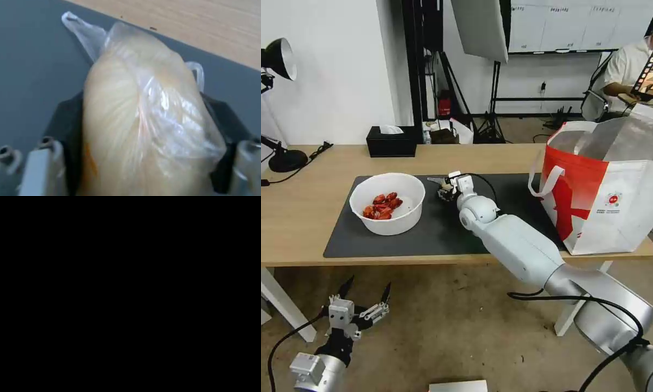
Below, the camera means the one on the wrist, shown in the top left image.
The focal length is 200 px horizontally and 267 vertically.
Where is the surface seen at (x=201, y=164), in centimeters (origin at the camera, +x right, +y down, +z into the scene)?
(3.0, 2.1, 8.3)

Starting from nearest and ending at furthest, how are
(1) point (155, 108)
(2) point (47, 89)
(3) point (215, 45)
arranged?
1. (1) point (155, 108)
2. (2) point (47, 89)
3. (3) point (215, 45)

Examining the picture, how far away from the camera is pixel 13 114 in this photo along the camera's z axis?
0.12 m

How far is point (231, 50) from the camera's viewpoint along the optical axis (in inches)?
7.60

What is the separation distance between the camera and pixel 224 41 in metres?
0.20

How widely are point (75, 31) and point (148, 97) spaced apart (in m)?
0.11

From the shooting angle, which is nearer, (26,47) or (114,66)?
(114,66)

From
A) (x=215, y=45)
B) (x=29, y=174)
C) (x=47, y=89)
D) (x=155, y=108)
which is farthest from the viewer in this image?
(x=215, y=45)

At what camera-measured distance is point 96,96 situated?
0.09 m

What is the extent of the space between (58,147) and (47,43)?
99 mm

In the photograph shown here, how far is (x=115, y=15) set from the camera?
195 mm

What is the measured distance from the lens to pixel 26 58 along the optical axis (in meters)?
0.14

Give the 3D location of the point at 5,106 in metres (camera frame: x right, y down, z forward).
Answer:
(-0.078, 0.004, 0.118)

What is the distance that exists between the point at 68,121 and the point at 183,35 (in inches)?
5.65

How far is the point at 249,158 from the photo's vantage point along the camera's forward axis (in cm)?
7.5

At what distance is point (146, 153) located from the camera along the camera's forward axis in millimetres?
80

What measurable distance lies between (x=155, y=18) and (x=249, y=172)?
15.4cm

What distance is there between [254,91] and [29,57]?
0.18 m

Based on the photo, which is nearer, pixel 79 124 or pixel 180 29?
pixel 79 124

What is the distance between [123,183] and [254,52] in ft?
0.60

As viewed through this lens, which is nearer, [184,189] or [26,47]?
[184,189]

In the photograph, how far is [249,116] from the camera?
0.482 ft

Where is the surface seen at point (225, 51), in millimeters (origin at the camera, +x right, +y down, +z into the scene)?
(91, -33, 190)
